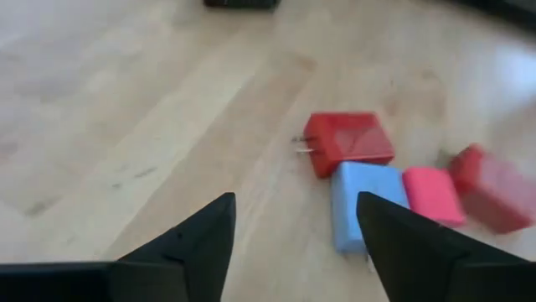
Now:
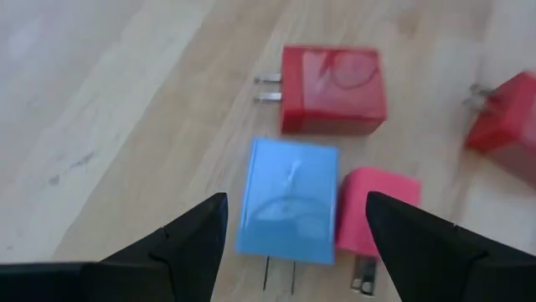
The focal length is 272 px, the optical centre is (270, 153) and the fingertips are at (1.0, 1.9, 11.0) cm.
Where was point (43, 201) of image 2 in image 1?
[106, 202]
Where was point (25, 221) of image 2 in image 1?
[87, 217]
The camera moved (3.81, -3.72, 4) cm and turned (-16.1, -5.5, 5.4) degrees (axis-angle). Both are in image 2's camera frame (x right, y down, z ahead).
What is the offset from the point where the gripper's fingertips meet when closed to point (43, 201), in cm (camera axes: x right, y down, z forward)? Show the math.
Match in image 1: (106, 202)
Lens distortion: small
With the camera's turn undone = (106, 202) rotated by (16.1, 5.5, -5.4) degrees = (144, 138)
Disparity in x = 144 − 43 = 101 px
Pixels from centre = 144 − 270 = -126 px
Depth = (focal length × move right − pixels from centre × move ahead) ÷ disparity = (272 × 3.81 − (-126) × 4) ÷ 101 = (1036.32 − (-504)) ÷ 101 = 1540.32 ÷ 101 = 15.3 cm
Right of the camera = (x − centre x) × depth ÷ focal length = (43 − 270) × 15.3 ÷ 272 = -12.8 cm
Down from the camera = (y − centre y) × depth ÷ focal length = (201 − 153) × 15.3 ÷ 272 = 2.7 cm
Offset = (right, down, depth) − fingertips = (-12.8, 2.7, 15.3) − (1.0, 1.9, 11.0) = (-13.8, 0.8, 4.3) cm
Would closing now pinch that exact spot? no
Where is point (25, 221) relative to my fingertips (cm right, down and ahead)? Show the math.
Match in image 1: (87, 217)
Lens distortion: small
With the camera's turn undone = (87, 217) rotated by (16.1, 5.5, -5.4) degrees = (130, 152)
Disparity in x = 130 − 25 = 105 px
Pixels from centre = 130 − 270 = -140 px
Depth = (focal length × move right − pixels from centre × move ahead) ÷ disparity = (272 × 3.81 − (-140) × 4) ÷ 105 = (1036.32 − (-560)) ÷ 105 = 1596.32 ÷ 105 = 15.2 cm
Right of the camera ≈ -13.9 cm
Down from the camera ≈ 3.9 cm
Offset = (right, down, depth) − fingertips = (-13.9, 3.9, 15.2) − (1.0, 1.9, 11.0) = (-14.9, 2.0, 4.2) cm
Would closing now pinch that exact spot? no
